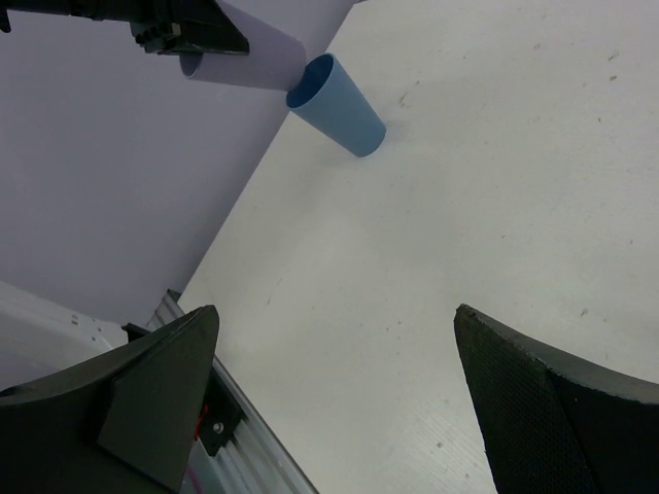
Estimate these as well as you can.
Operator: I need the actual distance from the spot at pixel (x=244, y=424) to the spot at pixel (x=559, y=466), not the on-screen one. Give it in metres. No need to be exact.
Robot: 0.50 m.
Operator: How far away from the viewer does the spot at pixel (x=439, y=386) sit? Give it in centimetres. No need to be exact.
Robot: 37 cm.
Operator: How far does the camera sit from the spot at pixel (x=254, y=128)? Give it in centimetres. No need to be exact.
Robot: 82 cm.
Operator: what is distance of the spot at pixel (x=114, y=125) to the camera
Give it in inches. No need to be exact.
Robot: 27 in.
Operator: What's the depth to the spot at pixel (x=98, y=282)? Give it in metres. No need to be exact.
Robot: 0.73 m.
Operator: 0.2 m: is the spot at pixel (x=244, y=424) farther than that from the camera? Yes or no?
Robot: Yes.
